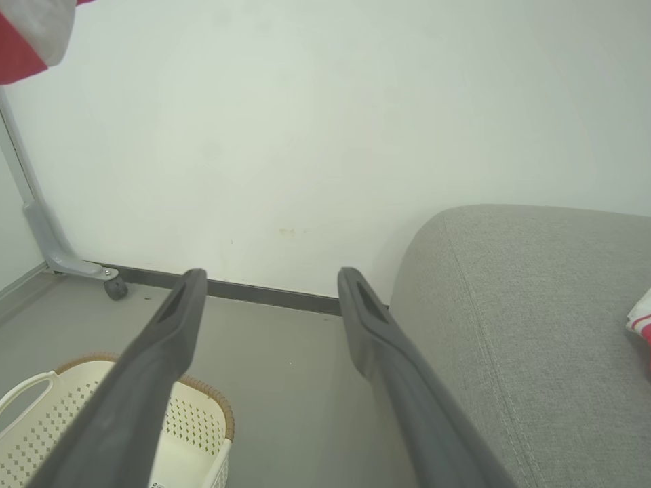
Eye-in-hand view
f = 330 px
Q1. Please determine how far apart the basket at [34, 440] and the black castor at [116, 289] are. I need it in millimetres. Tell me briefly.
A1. Somewhere around 415mm.

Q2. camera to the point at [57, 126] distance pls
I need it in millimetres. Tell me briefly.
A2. Roughly 649mm from the viewpoint.

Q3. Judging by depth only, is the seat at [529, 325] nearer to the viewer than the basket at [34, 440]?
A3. Yes.

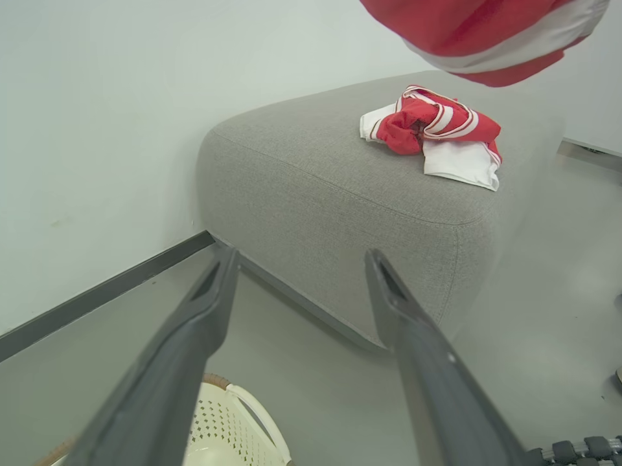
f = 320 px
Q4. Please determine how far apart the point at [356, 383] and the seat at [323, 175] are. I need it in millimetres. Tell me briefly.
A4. Somewhere around 369mm.

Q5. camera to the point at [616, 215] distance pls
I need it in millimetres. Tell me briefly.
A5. Roughly 1100mm from the viewpoint.

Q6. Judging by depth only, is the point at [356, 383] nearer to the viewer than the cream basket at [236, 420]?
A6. No.

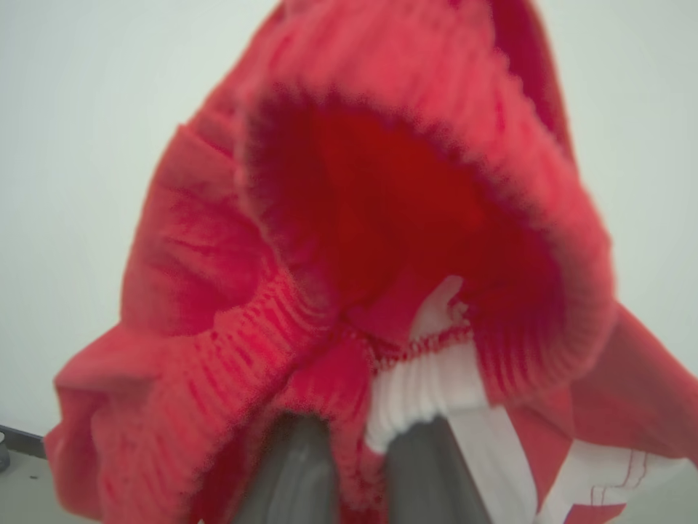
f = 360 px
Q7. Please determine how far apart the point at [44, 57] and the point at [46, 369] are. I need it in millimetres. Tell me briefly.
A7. Somewhere around 545mm.

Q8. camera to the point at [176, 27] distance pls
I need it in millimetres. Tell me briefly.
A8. Roughly 578mm from the viewpoint.

